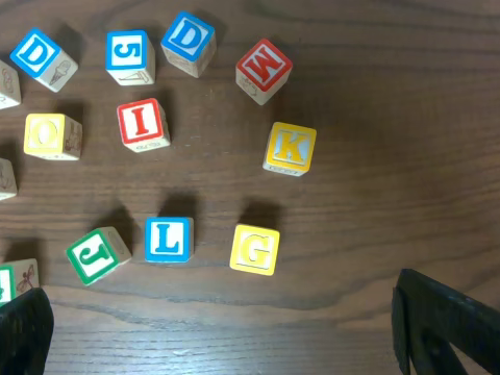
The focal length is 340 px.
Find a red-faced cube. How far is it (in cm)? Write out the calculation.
Location: (143, 123)
Endpoints: (121, 130), (166, 121)
Size in the image = sqrt((166 - 121)**2 + (130 - 121)**2) = 46 px
Physical size ~ 3.3 cm
Depth = focal length * physical size / size in the image = 340 * 3.3 / 46 = 24.4 cm
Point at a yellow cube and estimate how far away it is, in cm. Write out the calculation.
Location: (255, 240)
Endpoints: (250, 272), (258, 227)
Size in the image = sqrt((258 - 250)**2 + (272 - 227)**2) = 46 px
Physical size ~ 3.1 cm
Depth = focal length * physical size / size in the image = 340 * 3.1 / 46 = 22.9 cm
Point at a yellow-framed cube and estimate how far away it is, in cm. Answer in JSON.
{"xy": [52, 139], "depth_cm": 24.5}
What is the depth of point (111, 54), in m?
0.248
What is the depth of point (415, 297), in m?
0.085
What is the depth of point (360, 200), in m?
0.257
